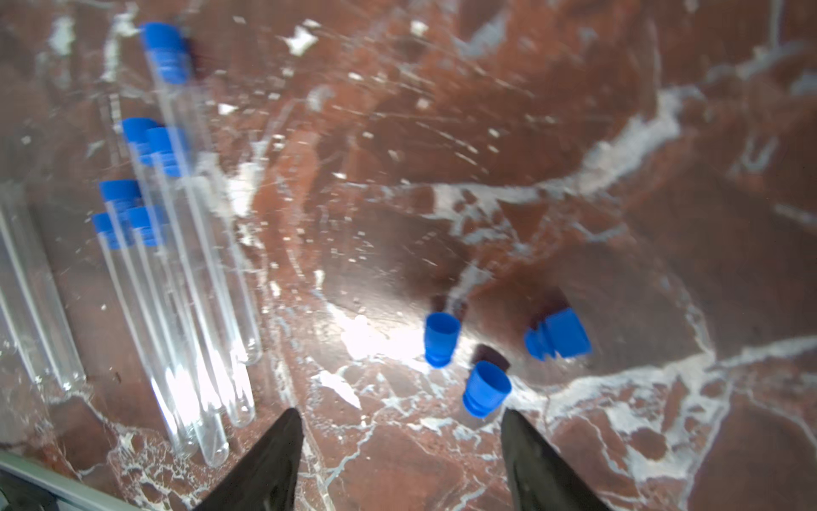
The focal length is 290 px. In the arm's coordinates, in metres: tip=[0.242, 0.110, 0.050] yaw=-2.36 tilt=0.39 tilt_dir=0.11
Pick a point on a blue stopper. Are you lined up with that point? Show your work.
Blue stopper: at (489, 384)
Where the gripper would land: (423, 363)
Error right in the picture ≈ 0.028 m
Error up in the picture ≈ -0.003 m
Picture right, in the arm's axes = (cos(yaw), sin(yaw)) = (cos(-2.36), sin(-2.36)) = (-0.710, -0.704)
Picture up, in the arm's axes = (-sin(yaw), cos(yaw)) = (0.704, -0.710)
Move = error right × picture right + error up × picture up = 0.028 × (-0.710, -0.704) + (-0.003) × (0.704, -0.710) = (-0.022, -0.018) m
Goal = tip + move = (0.242, 0.110) + (-0.022, -0.018) = (0.220, 0.092) m
Distance to move = √((-0.022)² + (-0.018)²) = 0.028 m
Lined up (within 0.02 m)? 0.028 ≥ 0.02, so no
